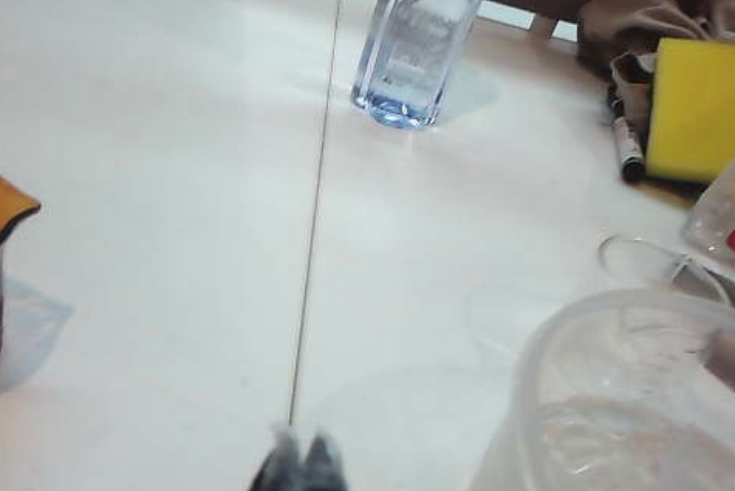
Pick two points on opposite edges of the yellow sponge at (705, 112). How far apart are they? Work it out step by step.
Physical span ≈ 10.0 cm
Edges: (699, 180), (713, 43)
Span in the image = √((713 − 699)² + (180 − 43)²) = 138 px
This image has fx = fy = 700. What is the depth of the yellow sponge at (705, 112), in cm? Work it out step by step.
Distance from the camera = focal length × physical span ÷ span in the image = 700 × 10.0 ÷ 138 = 50.7 cm
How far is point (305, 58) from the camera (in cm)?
50.6
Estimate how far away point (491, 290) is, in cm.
35.2
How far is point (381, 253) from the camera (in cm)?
35.1
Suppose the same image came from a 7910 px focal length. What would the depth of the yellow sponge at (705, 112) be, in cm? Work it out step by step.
Distance from the camera = focal length × physical span ÷ span in the image = 7910 × 10.0 ÷ 138 = 573.2 cm
